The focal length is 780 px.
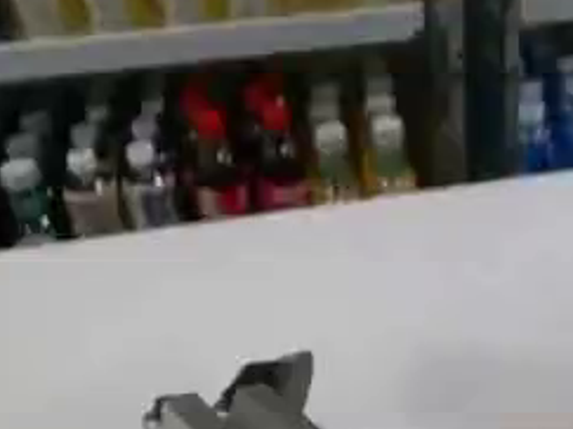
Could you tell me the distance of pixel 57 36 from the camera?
861mm

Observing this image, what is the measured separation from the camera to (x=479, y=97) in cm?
82.6

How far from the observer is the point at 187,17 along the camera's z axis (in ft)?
2.805

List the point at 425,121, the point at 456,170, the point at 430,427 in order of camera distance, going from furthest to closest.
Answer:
the point at 425,121
the point at 456,170
the point at 430,427

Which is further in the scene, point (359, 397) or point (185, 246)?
point (185, 246)

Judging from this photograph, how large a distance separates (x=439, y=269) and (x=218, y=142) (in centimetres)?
60.7

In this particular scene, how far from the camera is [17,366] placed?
12.94 inches

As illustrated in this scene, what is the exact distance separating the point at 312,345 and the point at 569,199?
0.512 ft

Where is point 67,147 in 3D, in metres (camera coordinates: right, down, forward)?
(-0.265, -0.085, 1.025)

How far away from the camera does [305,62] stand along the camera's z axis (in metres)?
1.075

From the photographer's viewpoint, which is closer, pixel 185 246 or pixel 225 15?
pixel 185 246

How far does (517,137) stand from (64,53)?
49.1 centimetres

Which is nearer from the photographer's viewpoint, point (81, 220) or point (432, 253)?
point (432, 253)

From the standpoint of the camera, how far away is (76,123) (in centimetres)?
105.1

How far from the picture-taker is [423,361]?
29.8 cm

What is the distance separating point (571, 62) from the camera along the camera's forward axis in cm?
101.3

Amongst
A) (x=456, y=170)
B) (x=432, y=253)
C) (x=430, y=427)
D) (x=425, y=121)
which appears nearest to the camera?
(x=430, y=427)

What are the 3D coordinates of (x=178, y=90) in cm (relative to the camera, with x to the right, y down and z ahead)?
(-13.6, -16.2, 104.9)

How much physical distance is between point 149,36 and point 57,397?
593mm

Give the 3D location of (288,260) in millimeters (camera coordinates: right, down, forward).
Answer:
(3, 21, 364)

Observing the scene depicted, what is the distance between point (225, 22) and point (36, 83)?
36.5 cm

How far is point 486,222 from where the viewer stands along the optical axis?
367mm

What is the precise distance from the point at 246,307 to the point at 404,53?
2.581 ft
